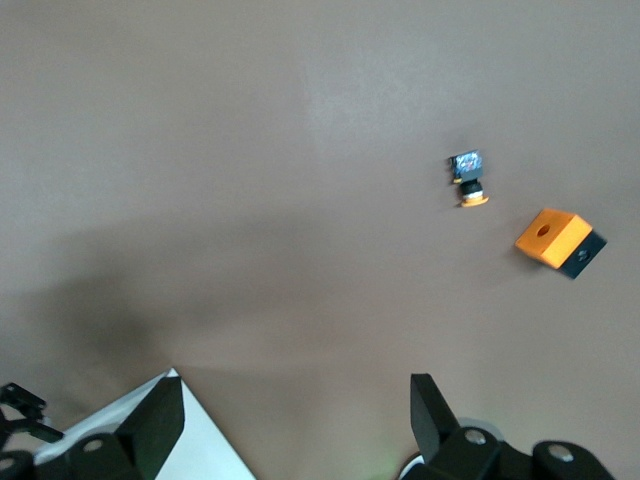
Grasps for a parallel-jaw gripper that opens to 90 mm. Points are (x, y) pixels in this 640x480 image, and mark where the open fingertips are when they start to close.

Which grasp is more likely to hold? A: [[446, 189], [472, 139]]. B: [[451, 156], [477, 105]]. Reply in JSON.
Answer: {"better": "A", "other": "finger_hits_object"}

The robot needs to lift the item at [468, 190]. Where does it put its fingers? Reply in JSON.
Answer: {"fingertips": [[442, 178], [485, 178]]}

